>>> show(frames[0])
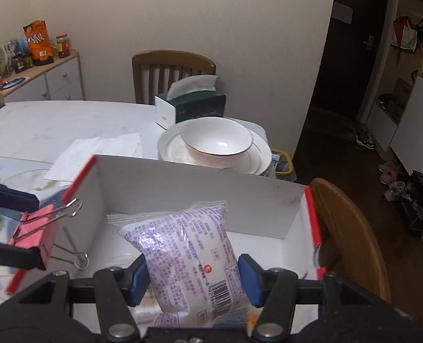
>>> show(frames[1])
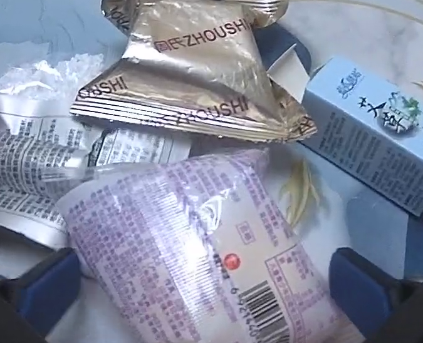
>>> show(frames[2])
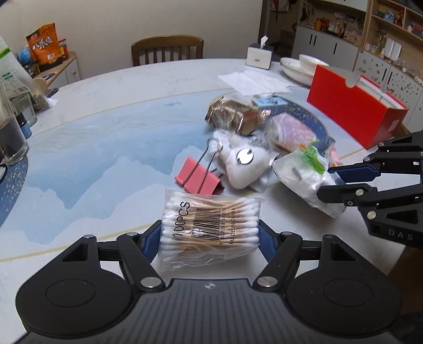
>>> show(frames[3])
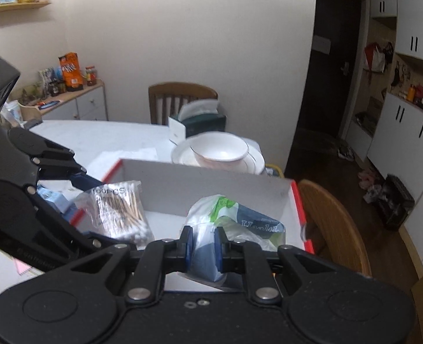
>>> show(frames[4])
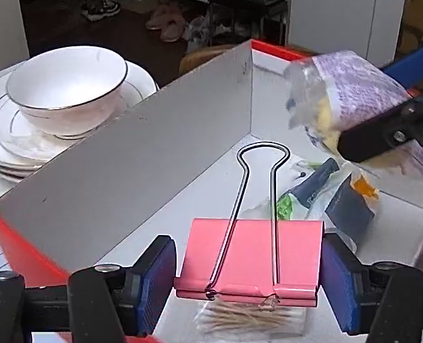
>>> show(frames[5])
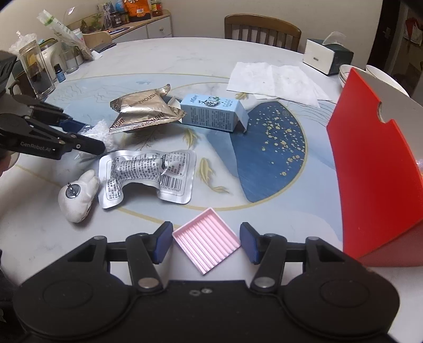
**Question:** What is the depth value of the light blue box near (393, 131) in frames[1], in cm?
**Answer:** 17.7 cm

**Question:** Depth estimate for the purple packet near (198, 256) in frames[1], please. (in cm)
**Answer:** 13.6 cm

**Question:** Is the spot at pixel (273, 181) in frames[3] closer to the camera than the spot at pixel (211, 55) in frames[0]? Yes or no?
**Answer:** yes

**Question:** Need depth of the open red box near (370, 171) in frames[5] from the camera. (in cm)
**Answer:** 13.5 cm

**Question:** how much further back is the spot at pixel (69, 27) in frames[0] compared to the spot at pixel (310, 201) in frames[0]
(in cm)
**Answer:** 81.5 cm

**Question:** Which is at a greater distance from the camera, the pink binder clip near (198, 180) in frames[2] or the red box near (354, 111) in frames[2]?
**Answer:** the red box

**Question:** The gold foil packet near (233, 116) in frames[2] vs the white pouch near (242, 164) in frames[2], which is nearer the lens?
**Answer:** the white pouch

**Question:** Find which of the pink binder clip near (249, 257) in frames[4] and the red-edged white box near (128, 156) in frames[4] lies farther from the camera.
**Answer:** the red-edged white box

